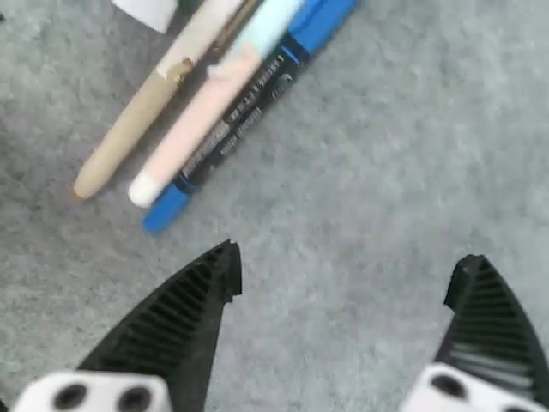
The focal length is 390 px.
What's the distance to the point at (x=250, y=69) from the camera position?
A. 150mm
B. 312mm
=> A
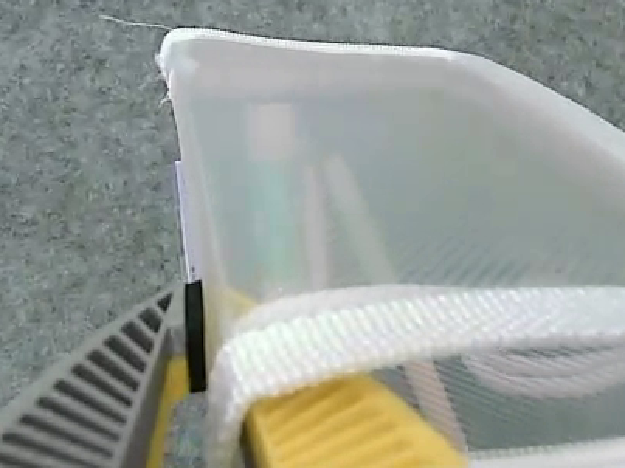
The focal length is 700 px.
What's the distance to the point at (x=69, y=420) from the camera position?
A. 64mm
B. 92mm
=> B
